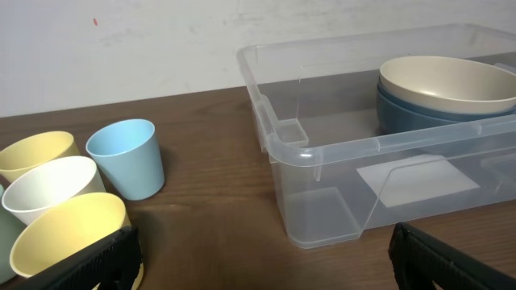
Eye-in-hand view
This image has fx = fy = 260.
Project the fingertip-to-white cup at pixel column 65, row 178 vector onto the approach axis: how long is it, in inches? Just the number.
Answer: 6.6
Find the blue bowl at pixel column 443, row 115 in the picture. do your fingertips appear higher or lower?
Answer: Lower
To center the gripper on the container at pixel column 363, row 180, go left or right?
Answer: right
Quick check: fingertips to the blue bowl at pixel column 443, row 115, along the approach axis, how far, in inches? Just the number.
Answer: 8.5
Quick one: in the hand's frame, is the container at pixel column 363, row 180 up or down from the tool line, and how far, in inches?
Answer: down 1.8
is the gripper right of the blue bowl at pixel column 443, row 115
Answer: No
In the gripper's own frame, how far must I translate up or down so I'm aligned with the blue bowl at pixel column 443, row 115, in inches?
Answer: down 1.2
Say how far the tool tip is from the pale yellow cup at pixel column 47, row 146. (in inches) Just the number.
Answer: 13.7
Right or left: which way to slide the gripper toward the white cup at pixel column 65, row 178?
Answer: left
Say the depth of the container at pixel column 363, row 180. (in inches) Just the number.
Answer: 8.3
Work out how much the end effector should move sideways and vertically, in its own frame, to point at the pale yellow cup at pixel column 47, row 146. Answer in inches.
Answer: left 10.4, down 2.7
